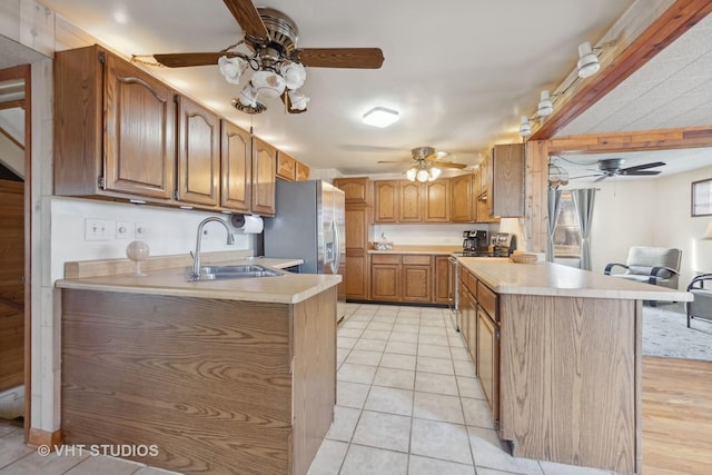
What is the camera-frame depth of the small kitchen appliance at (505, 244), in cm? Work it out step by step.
Opposite edges: (491, 244), (516, 244)
True size across the line of sight ~ 30.8 cm
Apparent size = 516 - 491 = 25 px
Focal length ~ 280 px
Distance from the camera = focal length * true size / apparent size = 280 * 30.8 / 25 = 345.0 cm
